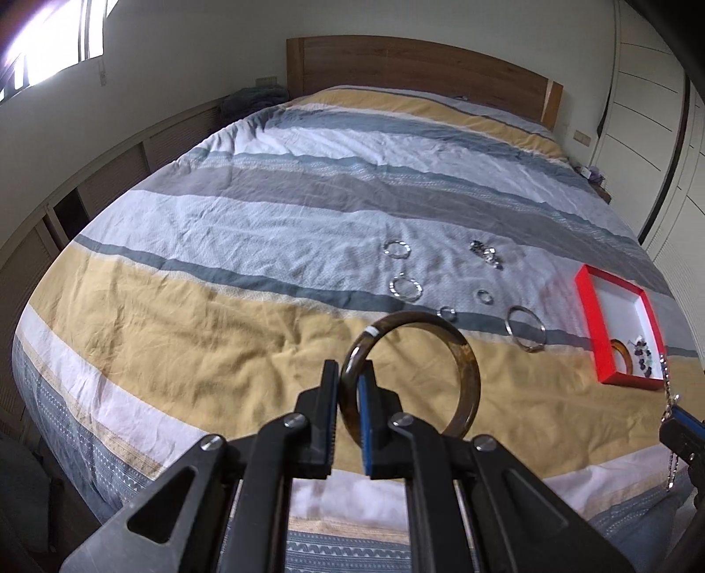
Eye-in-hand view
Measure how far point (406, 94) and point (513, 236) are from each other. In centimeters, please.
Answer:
118.8 cm
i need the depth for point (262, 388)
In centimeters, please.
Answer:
23.7 cm
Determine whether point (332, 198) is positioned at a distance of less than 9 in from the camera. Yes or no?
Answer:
no
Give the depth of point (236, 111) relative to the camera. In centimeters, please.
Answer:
133.8 cm
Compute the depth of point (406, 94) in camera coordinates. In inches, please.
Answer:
44.0 in
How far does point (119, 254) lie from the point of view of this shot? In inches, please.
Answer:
13.3 in
